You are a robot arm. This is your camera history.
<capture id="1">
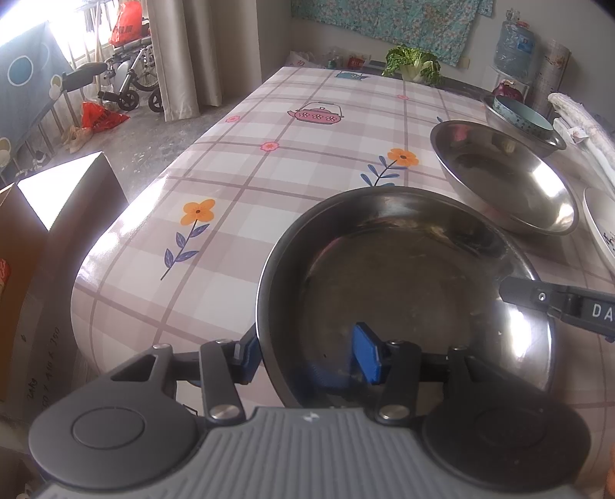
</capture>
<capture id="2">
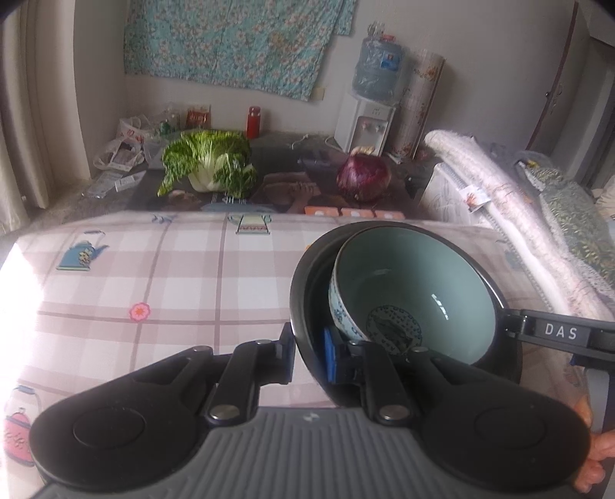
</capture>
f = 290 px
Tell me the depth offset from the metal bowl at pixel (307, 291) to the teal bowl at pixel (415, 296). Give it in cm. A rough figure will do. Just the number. 4
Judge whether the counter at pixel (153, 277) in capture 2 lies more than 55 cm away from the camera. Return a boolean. False
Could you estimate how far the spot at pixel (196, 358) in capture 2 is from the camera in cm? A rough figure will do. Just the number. 8
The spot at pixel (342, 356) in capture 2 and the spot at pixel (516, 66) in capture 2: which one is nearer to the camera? spot at pixel (342, 356) in capture 2
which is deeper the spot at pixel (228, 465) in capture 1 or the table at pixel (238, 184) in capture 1 table at pixel (238, 184) in capture 1
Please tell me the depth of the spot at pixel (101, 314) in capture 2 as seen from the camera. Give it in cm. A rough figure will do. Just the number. 22
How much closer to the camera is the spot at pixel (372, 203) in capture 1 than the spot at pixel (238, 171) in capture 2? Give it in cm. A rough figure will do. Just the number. 22
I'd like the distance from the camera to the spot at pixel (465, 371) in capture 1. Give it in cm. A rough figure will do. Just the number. 7
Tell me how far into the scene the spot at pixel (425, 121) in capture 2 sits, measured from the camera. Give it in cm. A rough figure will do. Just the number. 170
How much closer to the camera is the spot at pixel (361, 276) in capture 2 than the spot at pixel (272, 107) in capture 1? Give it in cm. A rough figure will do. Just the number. 17
